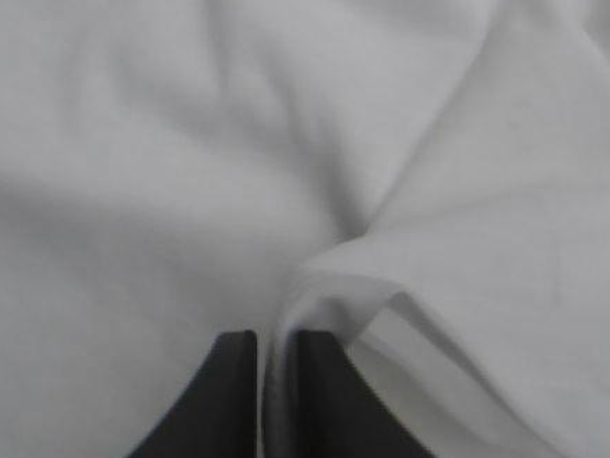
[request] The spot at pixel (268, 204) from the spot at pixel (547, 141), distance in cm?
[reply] 7.5
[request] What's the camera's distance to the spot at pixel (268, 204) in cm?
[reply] 19.4
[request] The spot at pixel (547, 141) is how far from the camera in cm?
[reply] 18.2
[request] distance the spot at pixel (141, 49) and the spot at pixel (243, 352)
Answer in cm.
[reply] 12.8
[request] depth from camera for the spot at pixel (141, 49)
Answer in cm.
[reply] 20.5
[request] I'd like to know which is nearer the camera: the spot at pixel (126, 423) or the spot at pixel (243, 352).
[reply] spot at pixel (243, 352)
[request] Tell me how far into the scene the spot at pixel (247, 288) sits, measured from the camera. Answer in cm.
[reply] 19.5
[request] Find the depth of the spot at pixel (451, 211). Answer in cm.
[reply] 18.5
